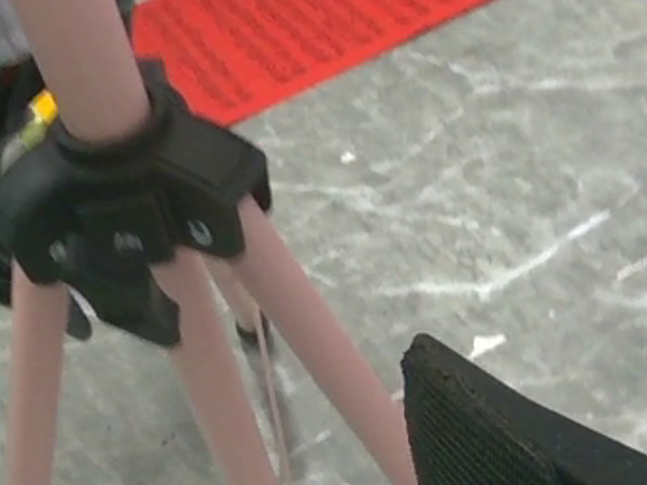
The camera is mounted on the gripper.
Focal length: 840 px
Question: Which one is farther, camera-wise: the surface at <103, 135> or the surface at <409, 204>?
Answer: Of the pair the surface at <103, 135> and the surface at <409, 204>, the one farther out is the surface at <409, 204>.

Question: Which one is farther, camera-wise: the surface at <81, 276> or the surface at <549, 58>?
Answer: Of the pair the surface at <81, 276> and the surface at <549, 58>, the one farther out is the surface at <549, 58>.

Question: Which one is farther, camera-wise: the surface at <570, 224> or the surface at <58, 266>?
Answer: Of the pair the surface at <570, 224> and the surface at <58, 266>, the one farther out is the surface at <570, 224>.

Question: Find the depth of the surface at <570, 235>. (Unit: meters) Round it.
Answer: The surface at <570, 235> is at a depth of 0.53 m.

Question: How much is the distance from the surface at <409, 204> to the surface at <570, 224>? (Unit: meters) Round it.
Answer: A straight line from the surface at <409, 204> to the surface at <570, 224> would be 0.10 m long.

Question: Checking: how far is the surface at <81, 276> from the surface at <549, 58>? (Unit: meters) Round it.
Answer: The surface at <81, 276> and the surface at <549, 58> sit about 0.51 m from each other.

